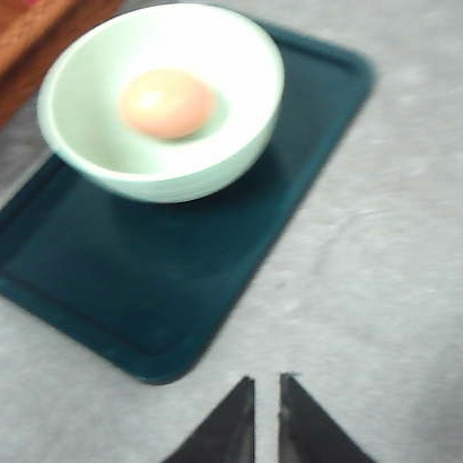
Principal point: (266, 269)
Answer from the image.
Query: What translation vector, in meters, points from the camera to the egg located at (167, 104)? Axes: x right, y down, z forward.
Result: [-0.058, -0.098, 0.303]
